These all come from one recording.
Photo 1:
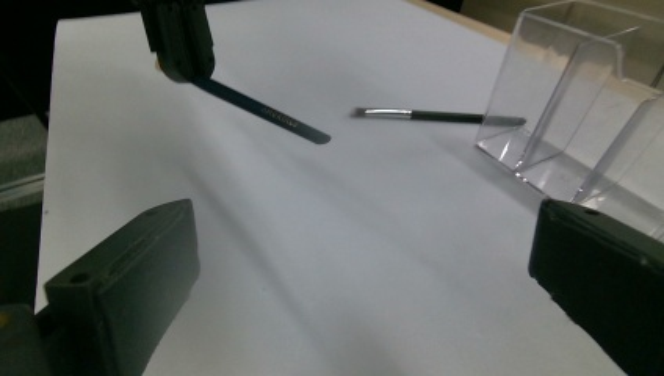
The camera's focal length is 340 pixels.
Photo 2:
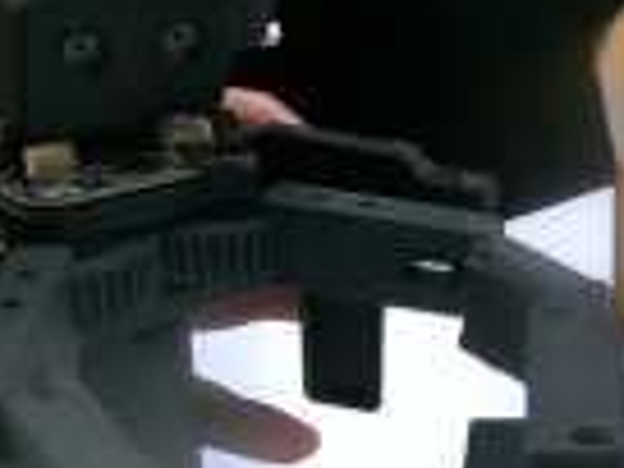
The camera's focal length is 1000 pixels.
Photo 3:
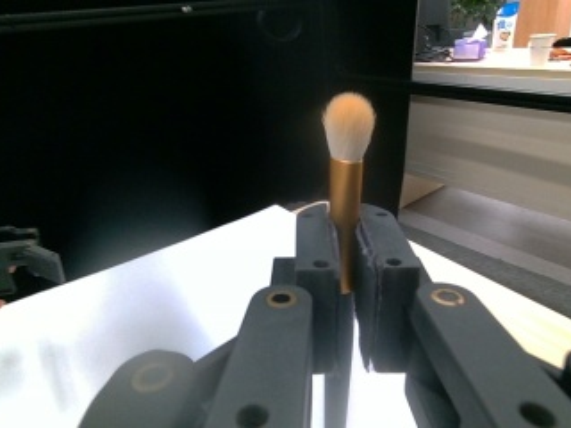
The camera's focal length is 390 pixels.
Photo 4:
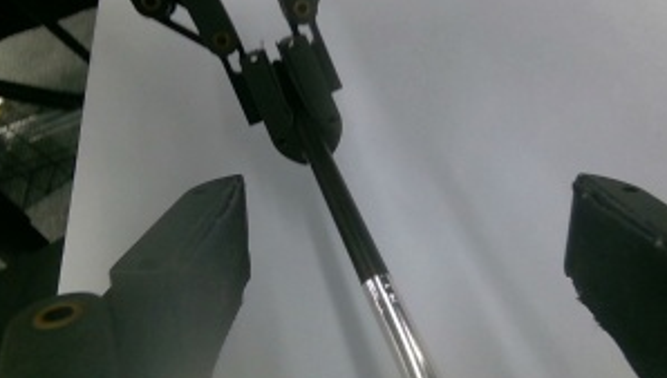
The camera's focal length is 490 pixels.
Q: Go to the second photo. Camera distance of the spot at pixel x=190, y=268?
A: about 21cm
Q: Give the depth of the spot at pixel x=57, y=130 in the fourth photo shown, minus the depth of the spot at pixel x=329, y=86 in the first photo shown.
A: 100cm
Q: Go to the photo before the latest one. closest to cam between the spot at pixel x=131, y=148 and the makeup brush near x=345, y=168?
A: the makeup brush near x=345, y=168
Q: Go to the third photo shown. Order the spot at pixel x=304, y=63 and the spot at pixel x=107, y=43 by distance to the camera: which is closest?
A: the spot at pixel x=107, y=43
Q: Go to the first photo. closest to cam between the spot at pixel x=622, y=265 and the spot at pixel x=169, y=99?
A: the spot at pixel x=622, y=265
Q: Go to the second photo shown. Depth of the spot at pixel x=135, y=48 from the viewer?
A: about 21cm
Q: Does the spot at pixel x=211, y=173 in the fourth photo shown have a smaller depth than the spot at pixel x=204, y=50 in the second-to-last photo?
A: yes
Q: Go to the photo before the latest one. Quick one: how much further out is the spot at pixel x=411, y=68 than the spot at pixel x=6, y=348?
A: about 80cm
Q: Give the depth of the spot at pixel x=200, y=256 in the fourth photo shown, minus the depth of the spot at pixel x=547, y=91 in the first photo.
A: -13cm
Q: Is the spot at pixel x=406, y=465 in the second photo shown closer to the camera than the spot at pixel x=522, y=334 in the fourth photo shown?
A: no
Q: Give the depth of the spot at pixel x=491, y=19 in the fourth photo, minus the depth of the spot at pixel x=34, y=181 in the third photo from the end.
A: 4cm
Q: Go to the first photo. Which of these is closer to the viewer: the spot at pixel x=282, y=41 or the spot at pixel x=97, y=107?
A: the spot at pixel x=97, y=107
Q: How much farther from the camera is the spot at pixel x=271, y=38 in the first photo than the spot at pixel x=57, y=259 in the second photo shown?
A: 25cm
